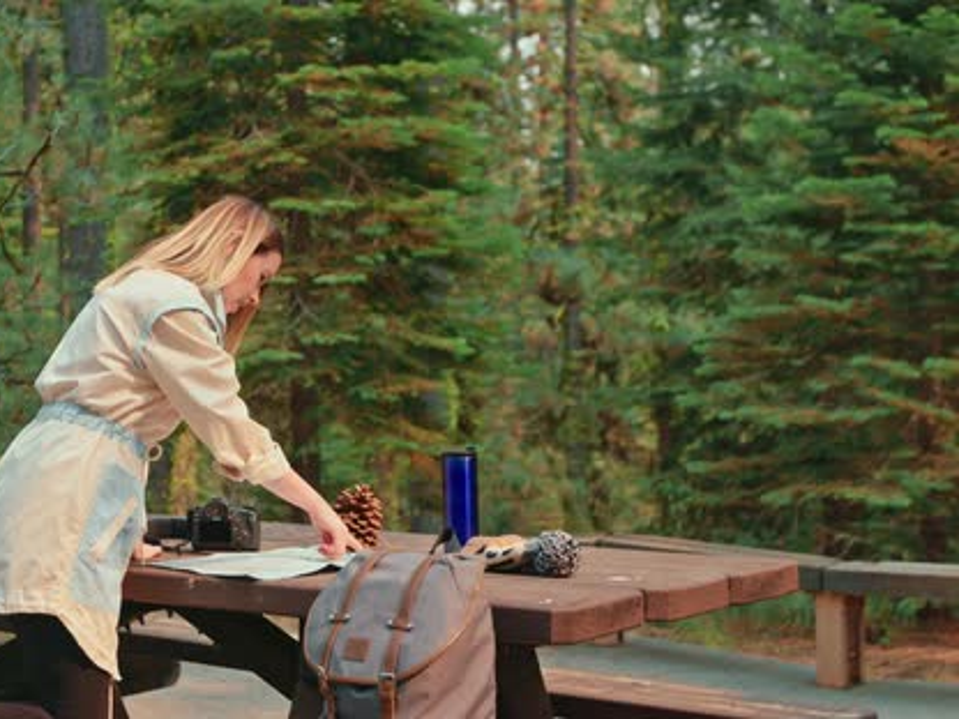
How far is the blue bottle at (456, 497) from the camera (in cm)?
465.2
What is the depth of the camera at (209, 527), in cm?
506.6
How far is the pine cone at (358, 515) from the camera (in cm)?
498.0
